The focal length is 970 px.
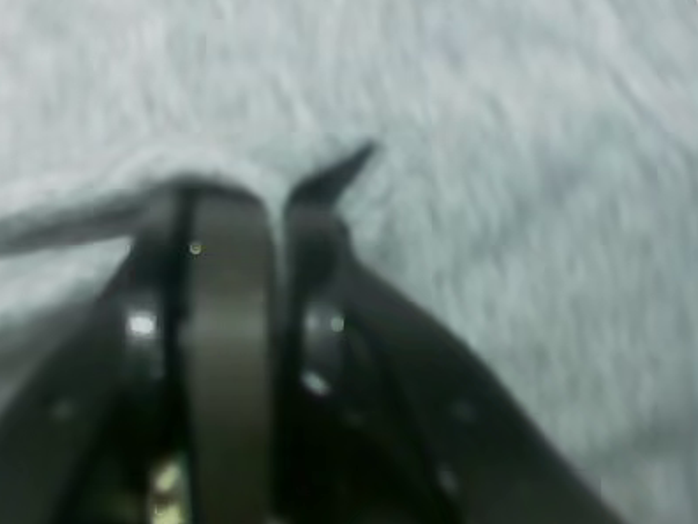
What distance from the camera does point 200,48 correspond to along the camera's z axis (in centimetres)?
20.9

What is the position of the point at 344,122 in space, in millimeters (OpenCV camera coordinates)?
(-1, -27, 195)

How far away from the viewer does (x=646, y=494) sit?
17.7 cm

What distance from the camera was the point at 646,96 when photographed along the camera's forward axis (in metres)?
0.197

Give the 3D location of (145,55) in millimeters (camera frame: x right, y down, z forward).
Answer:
(-44, -44, 209)

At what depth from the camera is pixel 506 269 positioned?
0.183 m

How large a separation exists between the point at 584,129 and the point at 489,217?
0.084 ft

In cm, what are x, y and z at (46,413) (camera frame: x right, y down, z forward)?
(-2.7, 1.3, 8.4)

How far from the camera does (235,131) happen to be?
7.89 inches

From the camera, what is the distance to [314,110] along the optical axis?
0.199 meters

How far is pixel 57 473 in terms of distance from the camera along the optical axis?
0.248ft

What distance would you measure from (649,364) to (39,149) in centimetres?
13.0

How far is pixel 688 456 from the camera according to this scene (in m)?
0.179

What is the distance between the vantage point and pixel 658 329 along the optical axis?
181 mm
